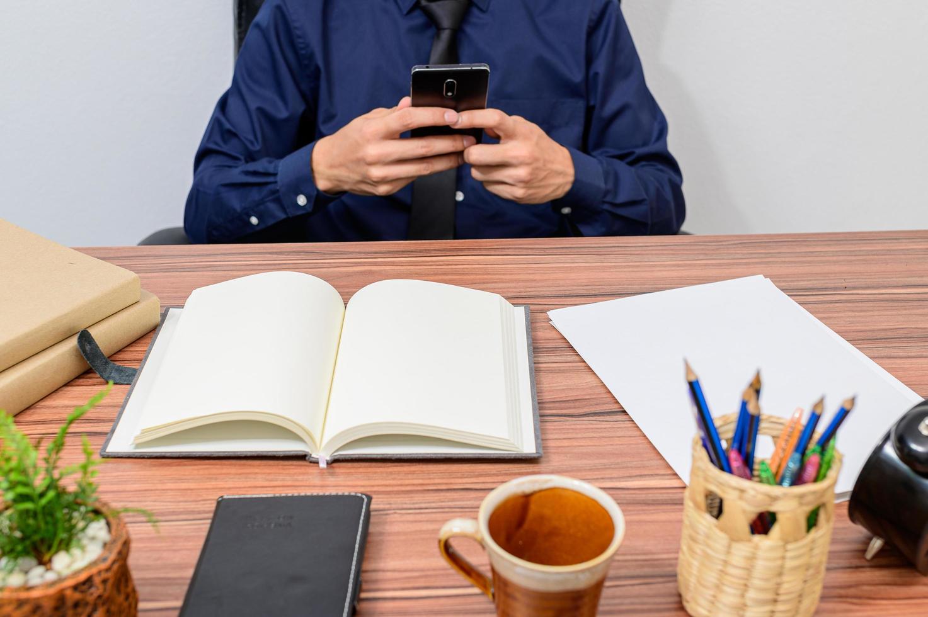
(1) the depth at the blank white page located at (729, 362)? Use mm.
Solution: ~1006 mm
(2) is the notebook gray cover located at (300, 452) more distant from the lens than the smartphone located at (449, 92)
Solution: No
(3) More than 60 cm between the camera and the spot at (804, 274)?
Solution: Yes
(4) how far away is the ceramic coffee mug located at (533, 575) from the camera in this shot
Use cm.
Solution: ~71 cm
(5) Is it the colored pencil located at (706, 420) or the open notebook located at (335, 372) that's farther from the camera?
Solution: The open notebook
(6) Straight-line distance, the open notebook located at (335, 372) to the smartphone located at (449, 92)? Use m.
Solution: ~0.36 m
